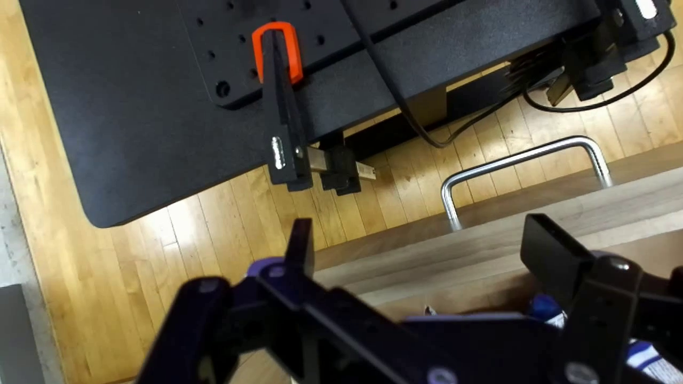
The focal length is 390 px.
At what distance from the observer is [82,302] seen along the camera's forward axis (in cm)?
136.0

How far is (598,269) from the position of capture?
11.6 centimetres

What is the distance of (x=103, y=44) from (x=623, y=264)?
37.6 cm

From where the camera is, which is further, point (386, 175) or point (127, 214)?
point (386, 175)

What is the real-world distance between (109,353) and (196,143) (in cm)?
136.6

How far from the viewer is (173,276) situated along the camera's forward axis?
4.108 ft

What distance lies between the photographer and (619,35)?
20.7 cm

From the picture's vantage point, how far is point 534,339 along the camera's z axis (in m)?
0.091

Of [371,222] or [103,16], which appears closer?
[103,16]

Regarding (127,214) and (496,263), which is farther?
(127,214)

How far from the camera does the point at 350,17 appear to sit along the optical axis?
246 mm

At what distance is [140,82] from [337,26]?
0.551 ft

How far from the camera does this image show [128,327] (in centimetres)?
130.2

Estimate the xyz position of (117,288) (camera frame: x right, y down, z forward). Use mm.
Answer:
(-764, 326, 1319)

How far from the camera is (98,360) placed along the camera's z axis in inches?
52.57

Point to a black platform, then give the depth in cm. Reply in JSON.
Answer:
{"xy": [150, 133], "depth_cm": 30.3}

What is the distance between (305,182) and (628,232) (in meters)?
0.172

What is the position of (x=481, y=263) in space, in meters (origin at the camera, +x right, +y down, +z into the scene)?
(0.074, 0.039, 0.212)

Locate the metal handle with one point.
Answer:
(522, 159)
